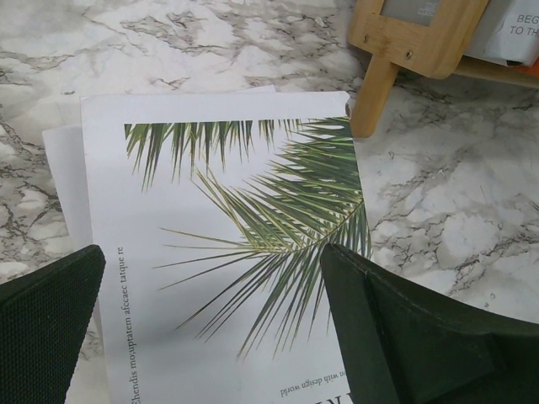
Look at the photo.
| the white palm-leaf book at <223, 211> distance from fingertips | 0.07 metres |
